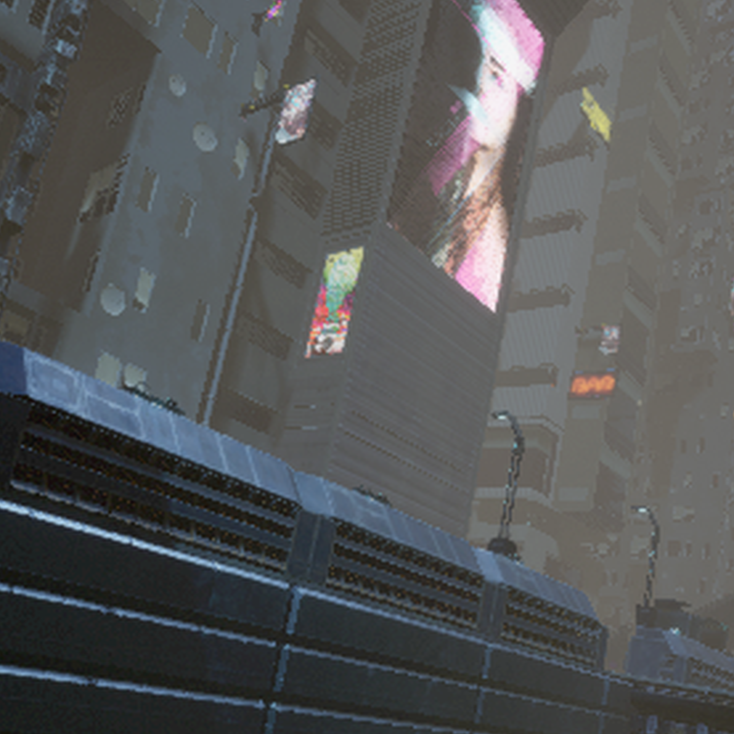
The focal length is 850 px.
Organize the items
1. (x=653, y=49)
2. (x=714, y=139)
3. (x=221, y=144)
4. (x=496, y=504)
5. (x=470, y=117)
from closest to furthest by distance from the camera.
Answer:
(x=221, y=144), (x=496, y=504), (x=653, y=49), (x=470, y=117), (x=714, y=139)

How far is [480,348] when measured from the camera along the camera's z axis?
38146 millimetres

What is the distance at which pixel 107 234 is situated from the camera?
2648 centimetres

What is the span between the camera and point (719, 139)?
83.8 meters

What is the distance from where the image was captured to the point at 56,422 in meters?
11.2

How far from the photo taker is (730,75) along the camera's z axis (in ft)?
282

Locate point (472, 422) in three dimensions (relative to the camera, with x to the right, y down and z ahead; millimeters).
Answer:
(4668, 2696, 37272)

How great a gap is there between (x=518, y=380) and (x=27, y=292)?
142 ft

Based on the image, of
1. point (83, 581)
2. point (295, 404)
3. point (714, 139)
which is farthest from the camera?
point (714, 139)

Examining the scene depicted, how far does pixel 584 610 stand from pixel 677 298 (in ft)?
201

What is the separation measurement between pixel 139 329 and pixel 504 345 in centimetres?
4079

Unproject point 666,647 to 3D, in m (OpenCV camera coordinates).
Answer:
(10.02, 9.47, 27.22)

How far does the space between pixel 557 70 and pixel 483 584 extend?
60.9 meters

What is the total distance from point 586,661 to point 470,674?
6171 mm

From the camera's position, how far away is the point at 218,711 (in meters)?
11.9

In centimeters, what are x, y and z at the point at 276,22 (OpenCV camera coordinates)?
(-320, -1186, 3265)

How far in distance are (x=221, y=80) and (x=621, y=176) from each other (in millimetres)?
44074

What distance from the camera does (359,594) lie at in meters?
15.7

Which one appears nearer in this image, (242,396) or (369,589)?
(369,589)

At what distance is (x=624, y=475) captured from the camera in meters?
62.0

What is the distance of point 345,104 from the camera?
37194 millimetres

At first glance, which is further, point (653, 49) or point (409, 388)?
point (653, 49)

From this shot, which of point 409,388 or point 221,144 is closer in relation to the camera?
point 221,144
